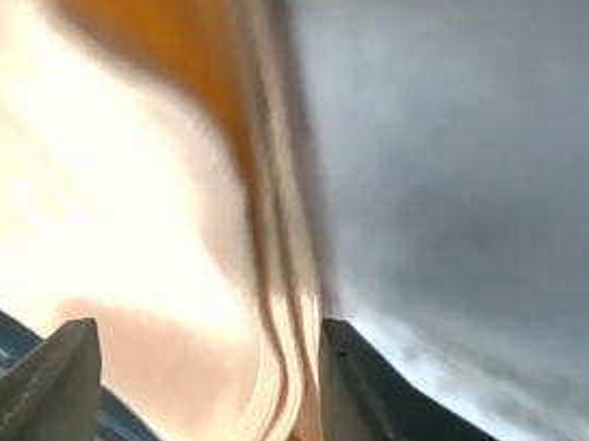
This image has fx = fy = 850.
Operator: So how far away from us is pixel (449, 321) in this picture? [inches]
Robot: 5.8
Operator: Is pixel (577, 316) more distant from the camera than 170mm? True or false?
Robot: false
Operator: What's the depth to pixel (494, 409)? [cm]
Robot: 16.3
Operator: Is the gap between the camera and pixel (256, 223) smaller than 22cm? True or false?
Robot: true
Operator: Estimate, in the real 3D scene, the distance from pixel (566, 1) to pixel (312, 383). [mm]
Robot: 137
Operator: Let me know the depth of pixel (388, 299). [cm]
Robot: 15.4
